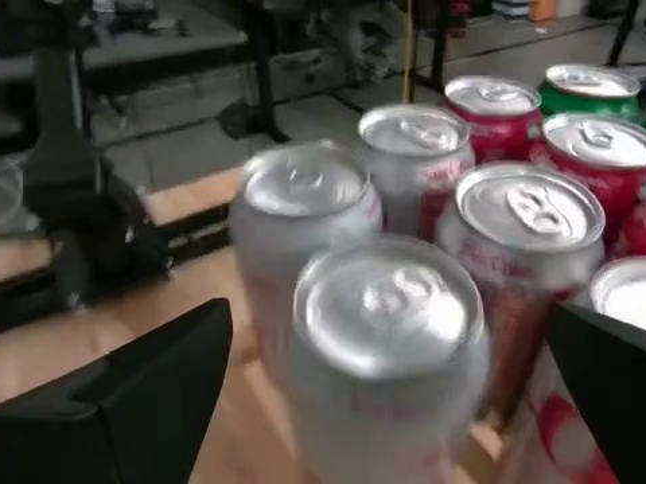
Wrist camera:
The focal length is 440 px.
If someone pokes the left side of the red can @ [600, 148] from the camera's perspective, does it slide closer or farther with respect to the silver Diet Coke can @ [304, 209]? Farther.
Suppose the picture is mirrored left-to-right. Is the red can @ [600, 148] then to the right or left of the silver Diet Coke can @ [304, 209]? Left.
